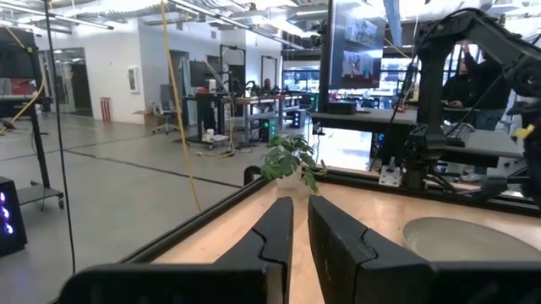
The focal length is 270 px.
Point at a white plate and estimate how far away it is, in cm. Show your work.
Location: (442, 239)
Edge pixels: (404, 238), (516, 238)
Span in the image = 516 - 404 = 112 px
Real span ~ 18.1 cm
Distance from the camera = focal length * real span / span in the image = 270 * 18.1 / 112 = 43.6 cm
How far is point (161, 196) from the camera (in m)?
2.654
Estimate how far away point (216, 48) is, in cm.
513.8
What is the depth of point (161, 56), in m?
5.431
